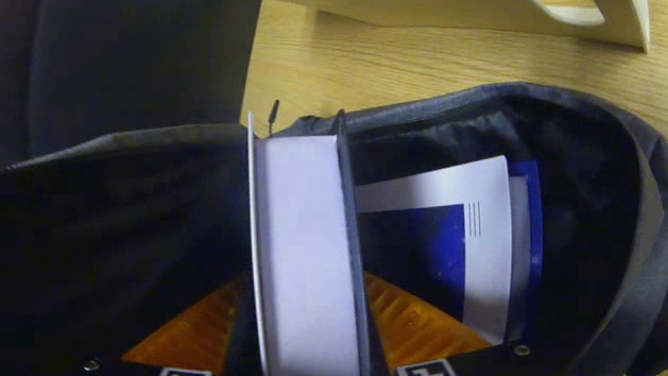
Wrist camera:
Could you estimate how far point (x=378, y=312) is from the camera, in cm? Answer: 11.1 cm.
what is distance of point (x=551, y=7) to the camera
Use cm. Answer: 13.0 cm.
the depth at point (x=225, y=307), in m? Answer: 0.114 m.
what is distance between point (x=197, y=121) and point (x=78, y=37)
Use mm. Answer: 194 mm.
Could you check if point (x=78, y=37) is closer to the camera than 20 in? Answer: Yes.
